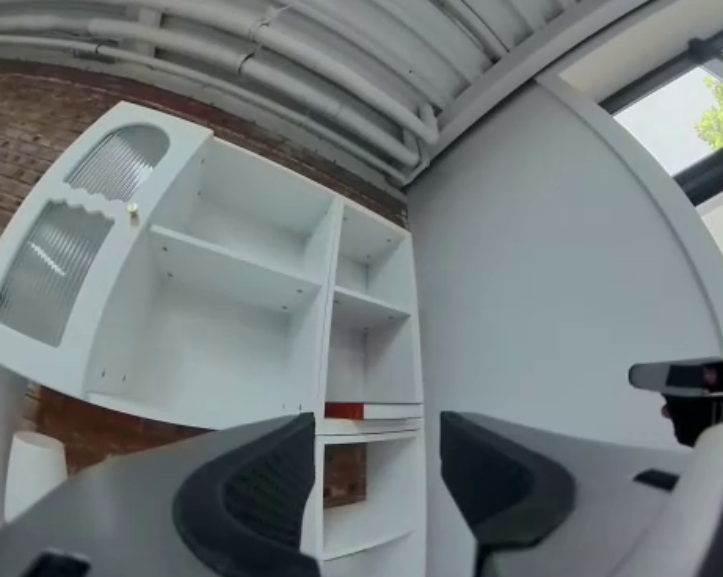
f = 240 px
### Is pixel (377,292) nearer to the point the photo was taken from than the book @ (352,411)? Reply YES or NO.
NO

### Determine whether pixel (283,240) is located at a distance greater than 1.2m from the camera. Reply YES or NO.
NO

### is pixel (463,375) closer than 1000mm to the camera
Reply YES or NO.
YES

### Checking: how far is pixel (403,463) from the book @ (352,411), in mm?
around 265mm

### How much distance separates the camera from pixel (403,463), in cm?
around 53.1cm

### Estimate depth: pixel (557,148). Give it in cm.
around 70.1cm

